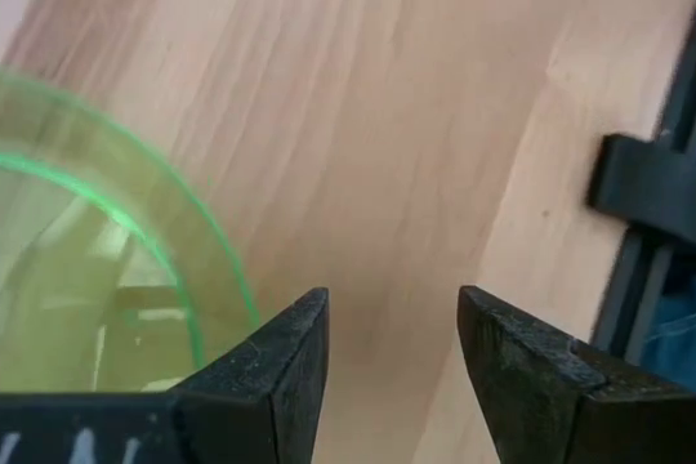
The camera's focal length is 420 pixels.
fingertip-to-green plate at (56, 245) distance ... 8.8 centimeters
